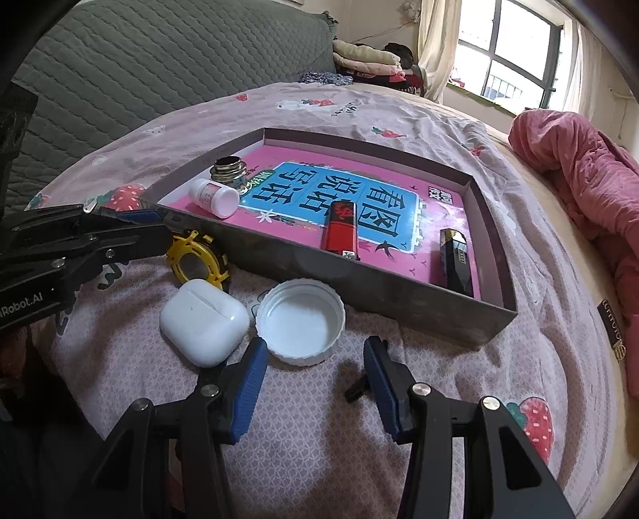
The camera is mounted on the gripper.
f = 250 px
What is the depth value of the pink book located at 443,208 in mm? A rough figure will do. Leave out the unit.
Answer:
236
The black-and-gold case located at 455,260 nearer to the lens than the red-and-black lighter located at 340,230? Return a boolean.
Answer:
True
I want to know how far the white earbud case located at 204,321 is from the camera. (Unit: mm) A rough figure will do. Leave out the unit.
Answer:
121
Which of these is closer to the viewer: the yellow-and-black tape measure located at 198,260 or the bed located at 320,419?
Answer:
bed
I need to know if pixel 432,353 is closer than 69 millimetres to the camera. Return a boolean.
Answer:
False
